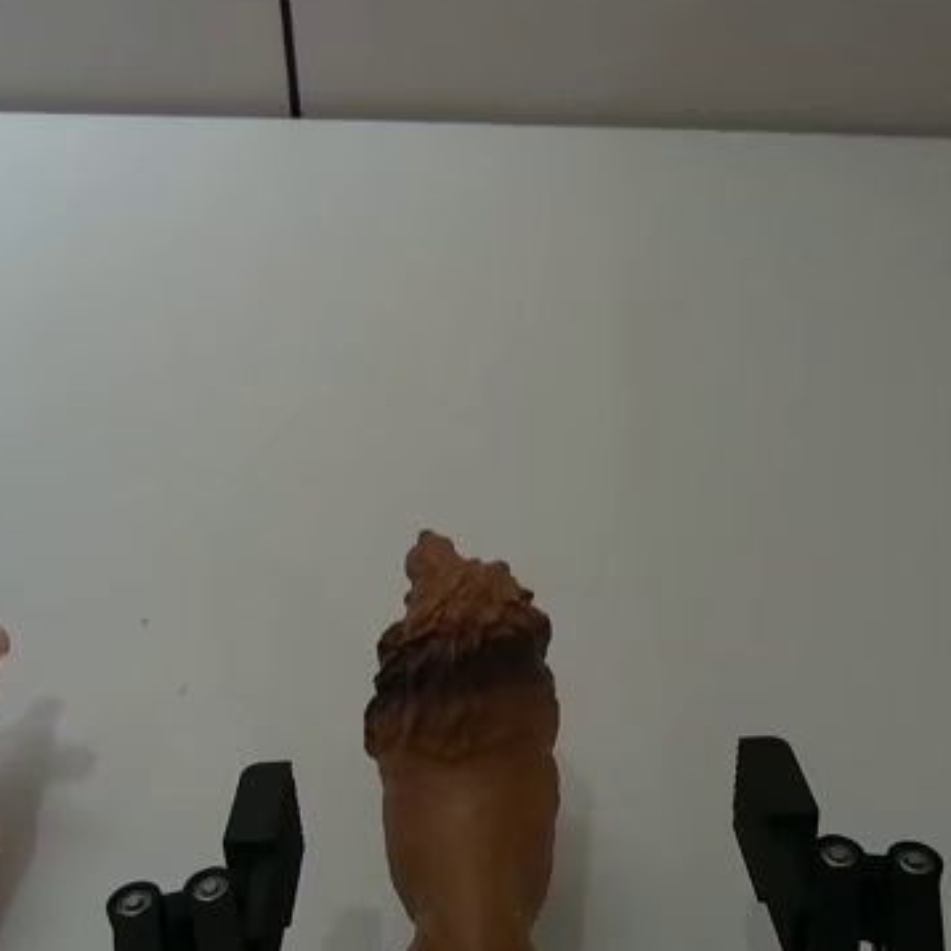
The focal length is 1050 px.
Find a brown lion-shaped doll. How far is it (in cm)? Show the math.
Location: (466, 753)
Endpoints: (378, 773), (559, 773)
Apparent size = 559 − 378 = 181 px
True size ≈ 2.9 cm
Distance from the camera = focal length × true size / apparent size = 1050 × 2.9 / 181 = 16.8 cm
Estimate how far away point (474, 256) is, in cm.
37.7
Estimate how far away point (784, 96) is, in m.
0.448
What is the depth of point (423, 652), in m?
0.161
